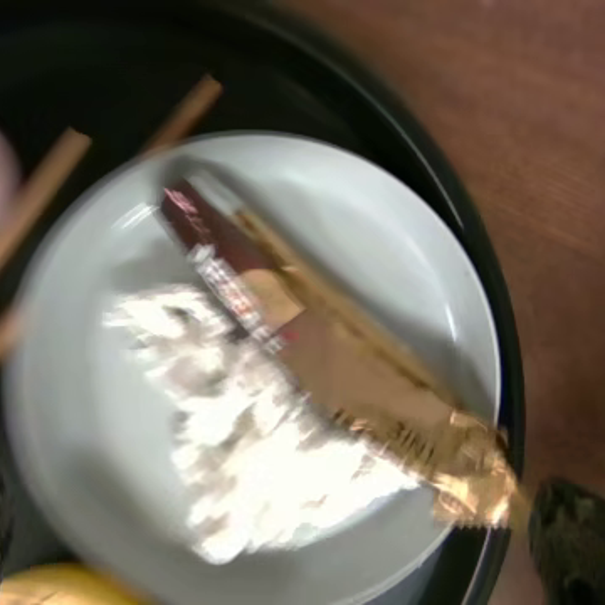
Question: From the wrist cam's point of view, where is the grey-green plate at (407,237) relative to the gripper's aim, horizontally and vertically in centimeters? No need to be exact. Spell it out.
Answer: right by five centimetres and up by one centimetre

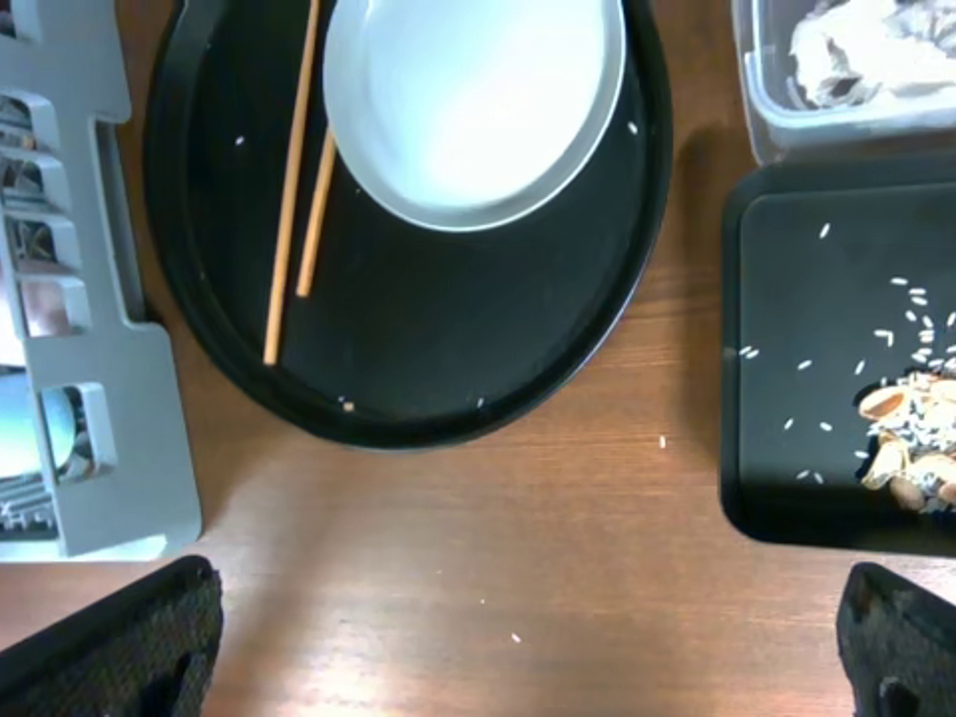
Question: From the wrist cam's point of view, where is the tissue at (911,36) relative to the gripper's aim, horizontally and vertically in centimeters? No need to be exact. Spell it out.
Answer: right by seventeen centimetres and up by eight centimetres

